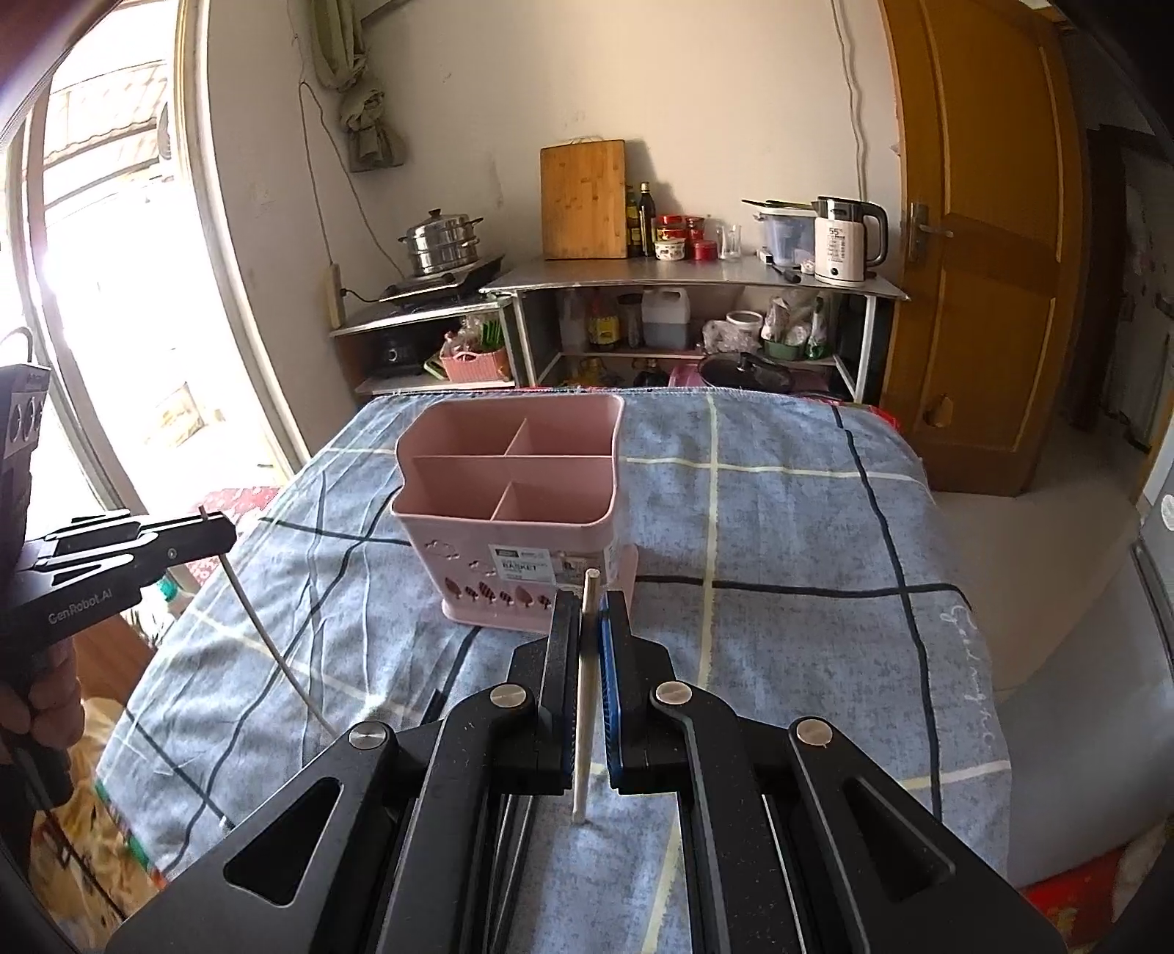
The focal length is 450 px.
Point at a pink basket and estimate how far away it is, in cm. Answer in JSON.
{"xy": [507, 501], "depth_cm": 28.9}
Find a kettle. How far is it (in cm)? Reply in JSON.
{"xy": [841, 236], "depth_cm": 85.8}
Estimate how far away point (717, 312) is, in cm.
147.6
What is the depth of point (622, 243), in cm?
135.4
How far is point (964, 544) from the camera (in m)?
1.09
